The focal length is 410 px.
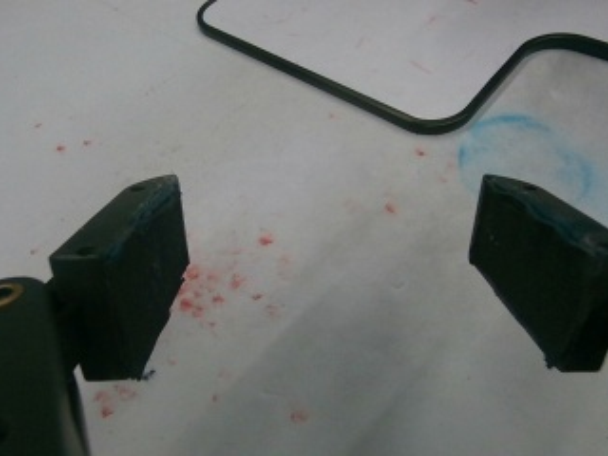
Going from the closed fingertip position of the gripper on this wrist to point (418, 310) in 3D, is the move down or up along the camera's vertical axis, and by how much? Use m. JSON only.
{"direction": "down", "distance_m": 0.030}

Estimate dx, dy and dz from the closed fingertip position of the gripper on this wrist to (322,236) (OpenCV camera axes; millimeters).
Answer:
(1, 8, 37)

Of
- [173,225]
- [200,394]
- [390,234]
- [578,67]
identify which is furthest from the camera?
[578,67]

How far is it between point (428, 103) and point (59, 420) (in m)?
0.161

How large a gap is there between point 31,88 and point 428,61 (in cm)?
19.8

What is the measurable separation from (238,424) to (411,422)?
47 millimetres

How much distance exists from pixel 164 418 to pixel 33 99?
0.578 feet

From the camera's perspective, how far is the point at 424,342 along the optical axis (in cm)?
12.1

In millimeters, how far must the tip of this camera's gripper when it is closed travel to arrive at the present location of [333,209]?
42

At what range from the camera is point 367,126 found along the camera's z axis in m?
0.170

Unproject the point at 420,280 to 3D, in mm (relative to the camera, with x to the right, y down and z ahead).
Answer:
(37, 17, 132)

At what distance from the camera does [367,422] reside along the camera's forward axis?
112 mm

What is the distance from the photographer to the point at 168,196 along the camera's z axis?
9.7cm

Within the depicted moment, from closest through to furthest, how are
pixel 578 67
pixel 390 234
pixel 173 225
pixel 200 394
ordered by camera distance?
pixel 173 225 → pixel 200 394 → pixel 390 234 → pixel 578 67

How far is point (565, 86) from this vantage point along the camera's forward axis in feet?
0.554

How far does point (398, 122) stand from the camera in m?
0.166

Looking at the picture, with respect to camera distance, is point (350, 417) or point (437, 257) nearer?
point (350, 417)

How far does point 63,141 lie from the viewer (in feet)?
0.613

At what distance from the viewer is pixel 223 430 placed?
115 mm

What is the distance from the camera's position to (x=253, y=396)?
4.67 inches

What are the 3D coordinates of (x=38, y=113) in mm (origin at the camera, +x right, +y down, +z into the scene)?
(-129, -56, 200)

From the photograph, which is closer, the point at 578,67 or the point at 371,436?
the point at 371,436

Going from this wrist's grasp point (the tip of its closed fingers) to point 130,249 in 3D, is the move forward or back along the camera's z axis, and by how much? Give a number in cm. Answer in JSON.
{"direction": "back", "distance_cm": 2.9}

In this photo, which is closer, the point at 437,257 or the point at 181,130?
the point at 437,257

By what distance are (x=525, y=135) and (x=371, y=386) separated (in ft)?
0.368

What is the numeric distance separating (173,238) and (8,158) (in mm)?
136

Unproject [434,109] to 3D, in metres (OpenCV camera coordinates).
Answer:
(0.052, -0.048, 0.166)
